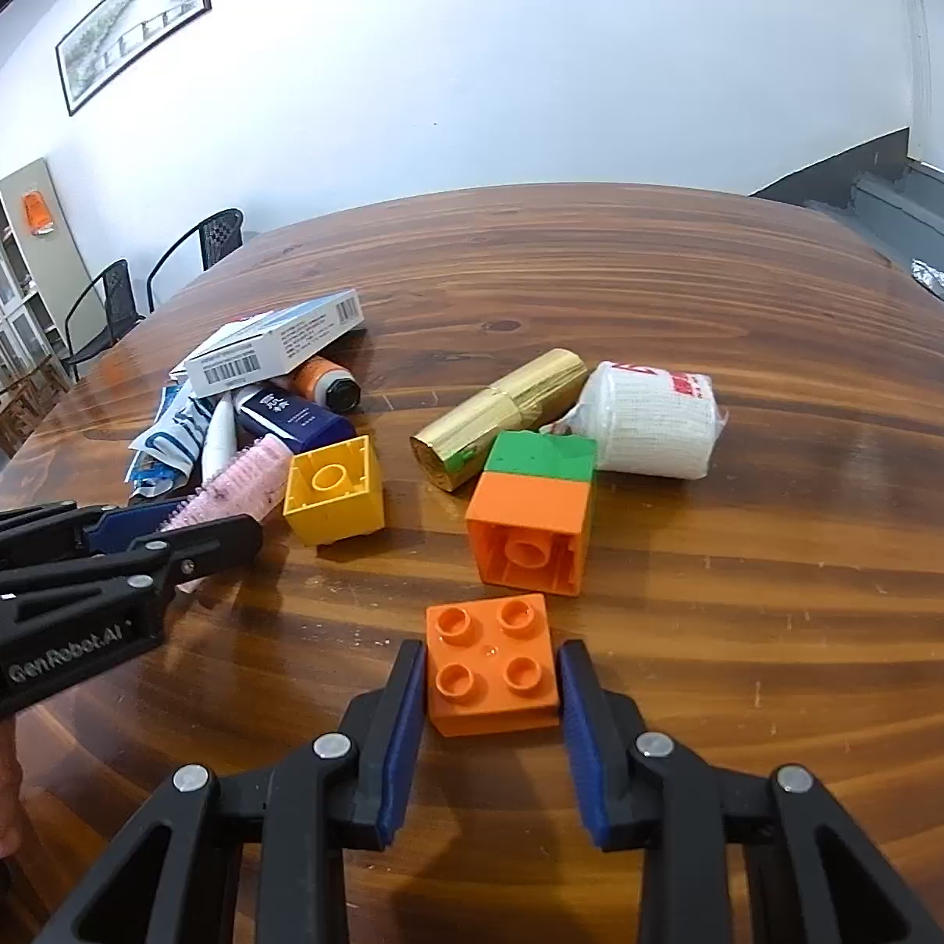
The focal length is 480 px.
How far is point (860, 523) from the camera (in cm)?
14.4
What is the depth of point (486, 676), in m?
0.112
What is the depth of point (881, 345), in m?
0.223
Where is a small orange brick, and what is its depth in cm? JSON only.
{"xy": [489, 672], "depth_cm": 11.2}
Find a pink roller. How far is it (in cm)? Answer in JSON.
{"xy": [243, 484], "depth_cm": 16.9}
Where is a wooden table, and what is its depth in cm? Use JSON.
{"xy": [735, 258], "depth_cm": 32.1}
